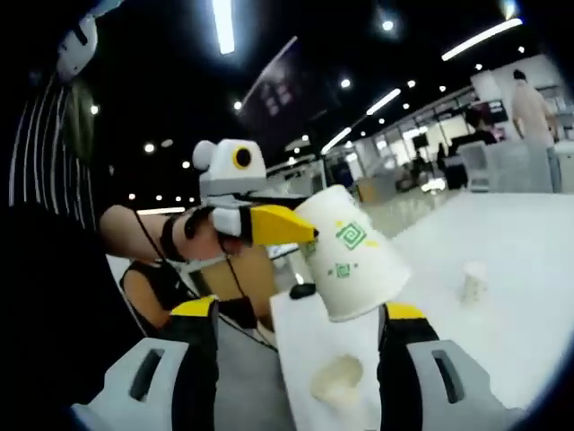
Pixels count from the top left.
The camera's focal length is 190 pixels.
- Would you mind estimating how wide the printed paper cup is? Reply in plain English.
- The printed paper cup is roughly 5.6cm across.
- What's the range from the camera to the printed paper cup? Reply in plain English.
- The image puts the printed paper cup at a depth of 11.3cm.
